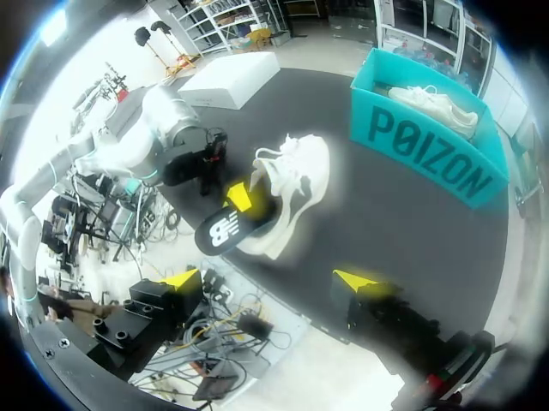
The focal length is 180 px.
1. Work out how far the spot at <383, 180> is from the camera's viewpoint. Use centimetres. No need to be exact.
34
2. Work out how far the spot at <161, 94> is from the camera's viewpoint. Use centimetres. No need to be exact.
29
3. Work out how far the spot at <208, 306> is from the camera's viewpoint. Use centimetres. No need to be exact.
99
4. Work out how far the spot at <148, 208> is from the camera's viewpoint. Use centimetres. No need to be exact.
168
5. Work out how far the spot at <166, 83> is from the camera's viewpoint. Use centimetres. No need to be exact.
102
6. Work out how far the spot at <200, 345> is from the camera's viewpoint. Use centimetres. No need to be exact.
75
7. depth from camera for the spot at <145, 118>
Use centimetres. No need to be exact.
29
